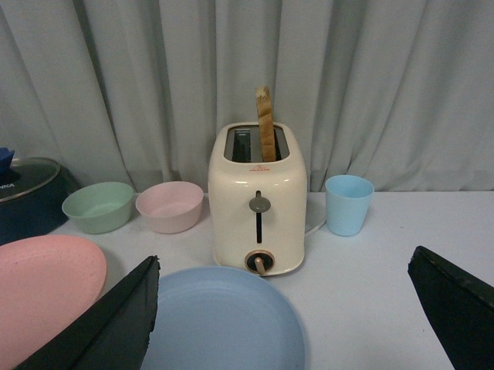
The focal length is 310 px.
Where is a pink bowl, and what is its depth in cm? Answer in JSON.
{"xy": [170, 206], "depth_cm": 58.4}
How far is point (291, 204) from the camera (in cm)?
37.0
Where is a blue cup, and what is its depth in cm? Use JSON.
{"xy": [349, 221], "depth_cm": 48.6}
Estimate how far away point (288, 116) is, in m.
0.52
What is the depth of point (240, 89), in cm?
50.1
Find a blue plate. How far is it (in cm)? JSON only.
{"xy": [224, 319], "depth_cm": 37.1}
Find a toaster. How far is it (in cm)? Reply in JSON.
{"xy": [258, 196], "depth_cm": 35.0}
